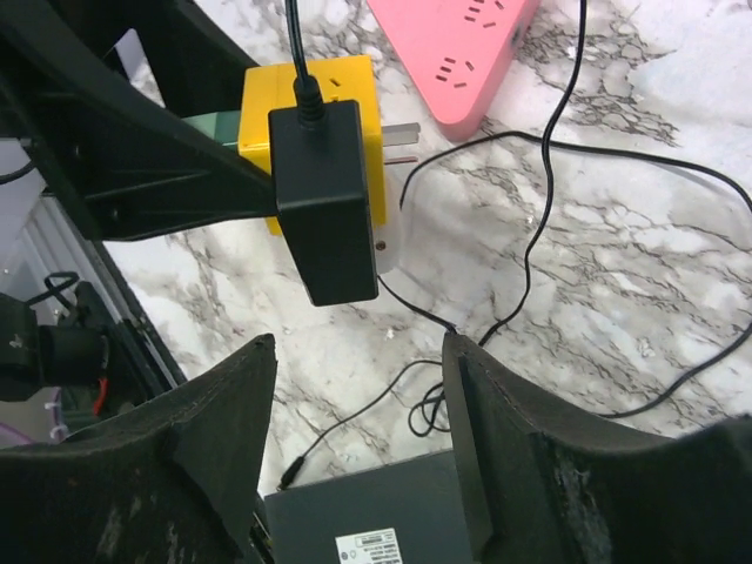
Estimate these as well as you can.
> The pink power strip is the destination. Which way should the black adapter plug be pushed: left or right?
right
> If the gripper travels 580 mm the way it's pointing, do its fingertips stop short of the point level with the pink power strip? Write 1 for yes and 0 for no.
0
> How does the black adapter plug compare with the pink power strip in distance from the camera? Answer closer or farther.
closer
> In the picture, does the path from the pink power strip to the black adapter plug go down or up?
down
